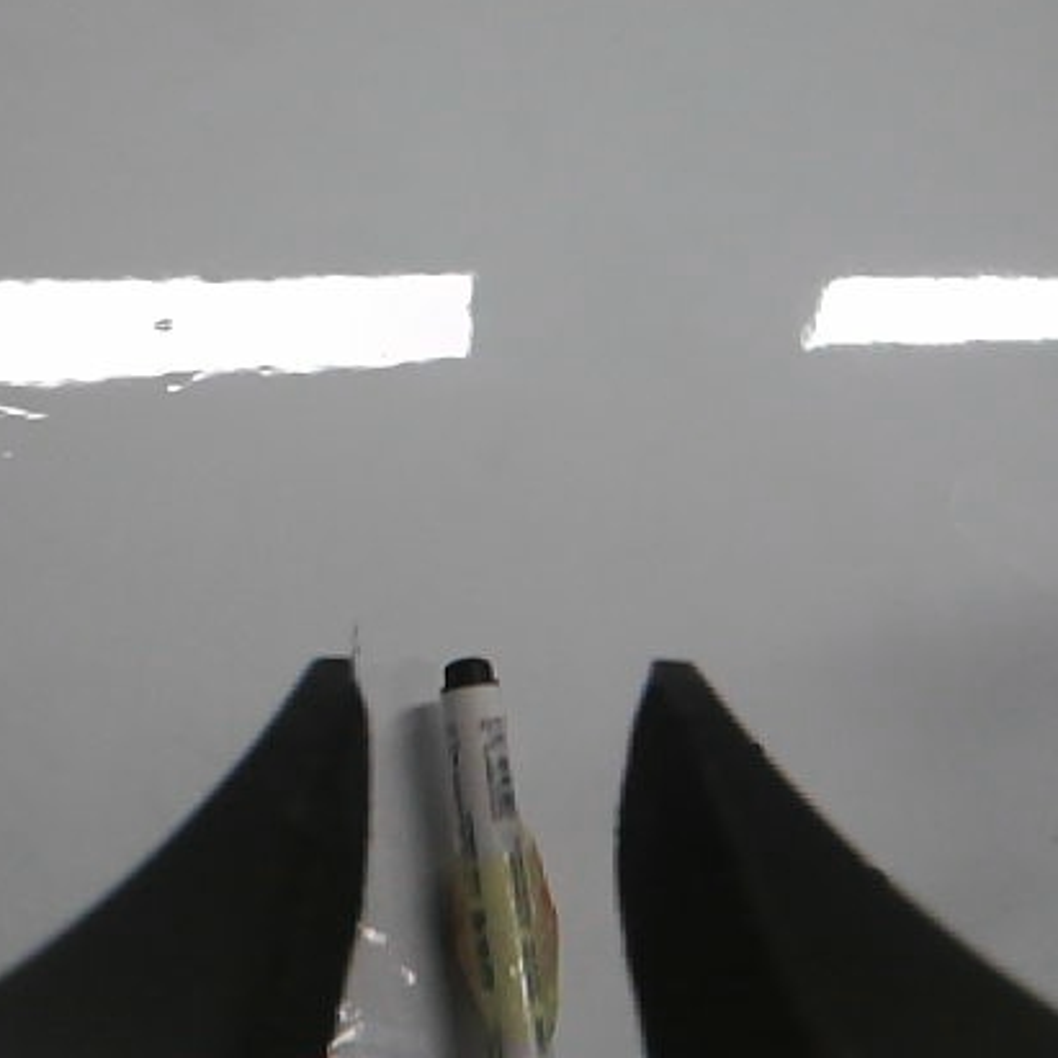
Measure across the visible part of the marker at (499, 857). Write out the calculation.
True span ≈ 2.3 cm
Endpoints: (455, 863), (537, 853)
Span in the image = √((537 − 455)² + (863 − 853)²) = 83 px
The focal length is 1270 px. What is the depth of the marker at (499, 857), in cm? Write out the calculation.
Depth = focal length × true span / span in the image = 1270 × 2.3 / 83 = 35.2 cm
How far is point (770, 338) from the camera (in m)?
0.464
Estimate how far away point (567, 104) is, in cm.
45.3
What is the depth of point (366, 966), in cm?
31.9
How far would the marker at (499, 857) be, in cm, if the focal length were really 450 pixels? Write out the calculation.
Depth = focal length × true span / span in the image = 450 × 2.3 / 83 = 12.5 cm
